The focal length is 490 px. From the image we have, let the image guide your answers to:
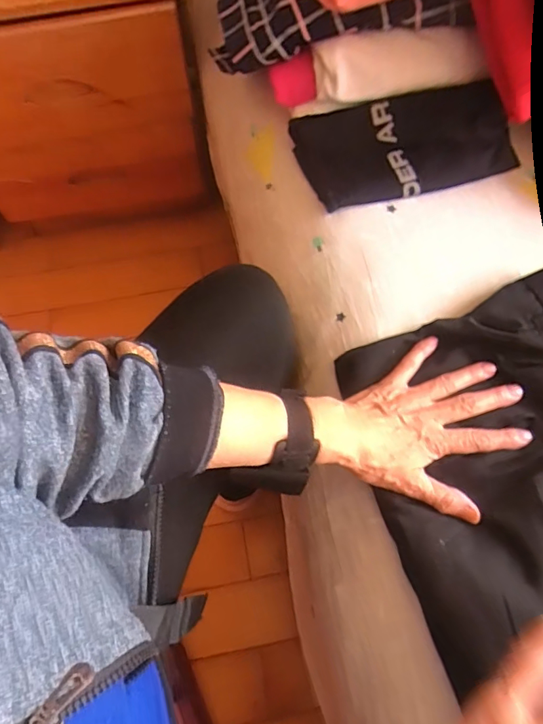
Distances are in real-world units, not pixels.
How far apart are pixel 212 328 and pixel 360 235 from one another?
0.20m

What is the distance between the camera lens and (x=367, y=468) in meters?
0.40

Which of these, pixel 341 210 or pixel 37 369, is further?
pixel 341 210

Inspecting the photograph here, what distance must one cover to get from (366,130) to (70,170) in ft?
1.73

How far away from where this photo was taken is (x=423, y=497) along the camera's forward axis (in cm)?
40.4

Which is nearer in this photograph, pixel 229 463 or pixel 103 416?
pixel 103 416

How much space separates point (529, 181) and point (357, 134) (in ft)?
0.68

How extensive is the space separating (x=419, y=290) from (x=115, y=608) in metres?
0.39

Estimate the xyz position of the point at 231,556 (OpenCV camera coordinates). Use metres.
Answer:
(-0.063, 0.304, 0.767)

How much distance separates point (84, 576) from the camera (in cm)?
24.0

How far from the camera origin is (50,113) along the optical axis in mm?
717

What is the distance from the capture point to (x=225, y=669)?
70.7 cm

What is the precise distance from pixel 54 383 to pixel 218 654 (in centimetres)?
60.6

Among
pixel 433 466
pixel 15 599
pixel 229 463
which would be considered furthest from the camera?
pixel 433 466

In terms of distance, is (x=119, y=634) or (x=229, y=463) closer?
(x=119, y=634)

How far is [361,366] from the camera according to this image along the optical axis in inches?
18.17

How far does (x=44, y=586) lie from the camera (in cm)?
21.3

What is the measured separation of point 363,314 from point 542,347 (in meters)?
0.16

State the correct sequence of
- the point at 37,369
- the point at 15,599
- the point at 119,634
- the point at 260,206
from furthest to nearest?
the point at 260,206 → the point at 37,369 → the point at 119,634 → the point at 15,599

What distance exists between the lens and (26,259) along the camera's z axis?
3.224 feet

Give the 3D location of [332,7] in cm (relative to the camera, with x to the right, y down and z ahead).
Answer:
(6.0, -34.8, 48.1)

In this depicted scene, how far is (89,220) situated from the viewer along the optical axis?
38.50 inches

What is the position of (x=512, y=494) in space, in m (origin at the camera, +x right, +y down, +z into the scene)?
(0.196, 0.107, 0.398)
